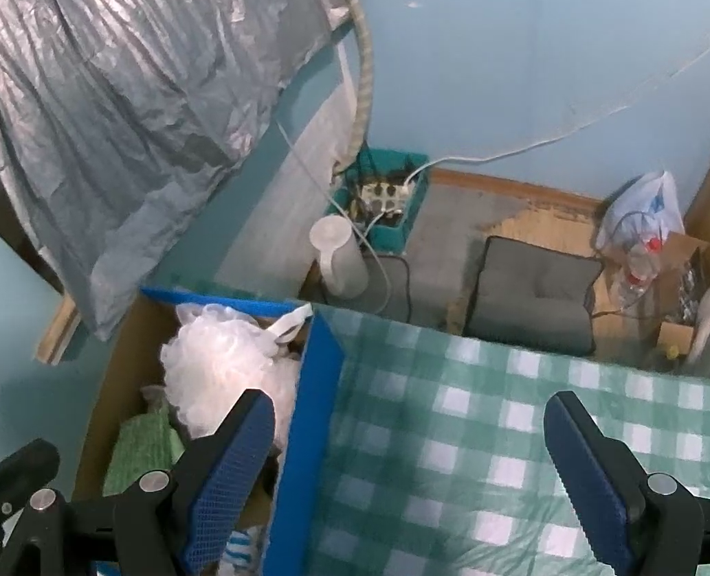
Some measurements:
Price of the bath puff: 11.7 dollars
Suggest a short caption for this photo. Gripper above a checked tablecloth
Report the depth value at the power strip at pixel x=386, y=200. About 137.4 cm from the camera.
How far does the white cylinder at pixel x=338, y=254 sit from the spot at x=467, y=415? Around 78.2 cm, point to point.
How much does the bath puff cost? 11.7 dollars
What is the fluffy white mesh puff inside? It is inside the open box with blue edges.
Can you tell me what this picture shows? A two-fingered gripper is held over a green and white checked cloth beside an open box, with a dark cushion, cables and other items on the floor behind, near a light blue wall.
